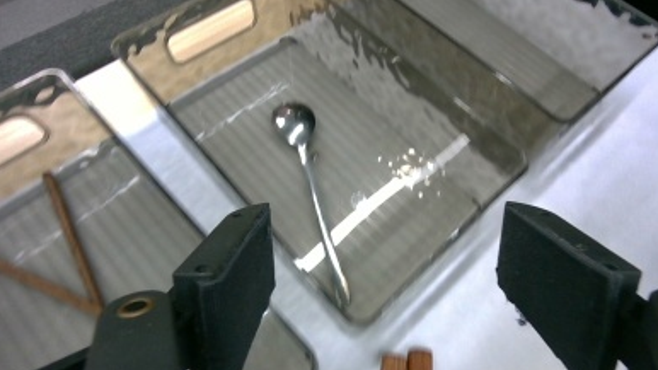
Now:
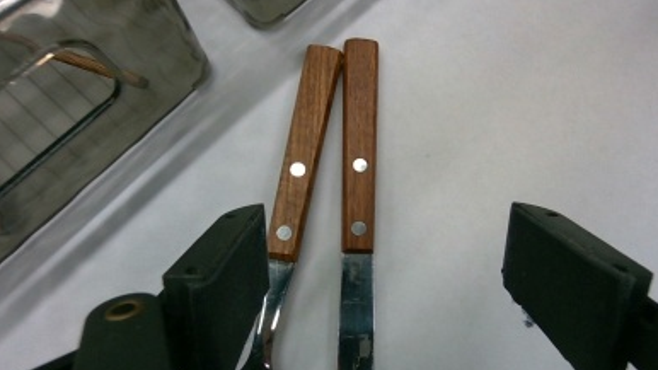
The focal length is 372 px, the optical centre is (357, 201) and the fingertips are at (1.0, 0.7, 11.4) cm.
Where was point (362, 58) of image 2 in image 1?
[421, 369]
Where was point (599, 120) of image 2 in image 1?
out of view
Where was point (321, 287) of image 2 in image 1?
out of view
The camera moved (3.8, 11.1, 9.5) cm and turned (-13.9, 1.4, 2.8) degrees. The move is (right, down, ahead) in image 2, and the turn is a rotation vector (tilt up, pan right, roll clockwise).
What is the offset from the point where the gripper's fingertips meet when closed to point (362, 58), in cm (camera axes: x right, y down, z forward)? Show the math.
Same point in image 1: (421, 369)
Lens distortion: small
Without the rotation = (421, 369) rotated by (13.9, -1.4, -2.8) degrees = (413, 266)
Shift in y = 266 - 58 = 208 px
Pixels from centre = 266 - 201 = 65 px
Depth = (focal length * move down - pixels from centre * move ahead) / shift = (372 * 11.1 - 65 * 9.5) / 208 = (4129.2 - 617.5) / 208 = 3511.7 / 208 = 16.9 cm
Right of the camera = (x - centre x) * depth / focal length = (362 - 357) * 16.9 / 372 = 0.2 cm
Down from the camera = (y - centre y) * depth / focal length = (58 - 201) * 16.9 / 372 = -6.5 cm
Offset = (right, down, depth) - fingertips = (0.2, -6.5, 16.9) - (1.0, 0.7, 11.4) = (-0.8, -7.2, 5.5) cm
Between the fingers? no
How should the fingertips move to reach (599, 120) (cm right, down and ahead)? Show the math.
Same point in image 1: out of view, so can't triangulate
Depth: about 18.1 cm
Right of the camera = (x - centre x) * depth / focal length = (599 - 357) * 18.1 / 372 = 11.8 cm
Down from the camera = (y - centre y) * depth / focal length = (120 - 201) * 18.1 / 372 = -3.9 cm
Offset = (right, down, depth) - fingertips = (11.8, -3.9, 18.1) - (1.0, 0.7, 11.4) = (10.8, -4.6, 6.7) cm
Between the fingers? no
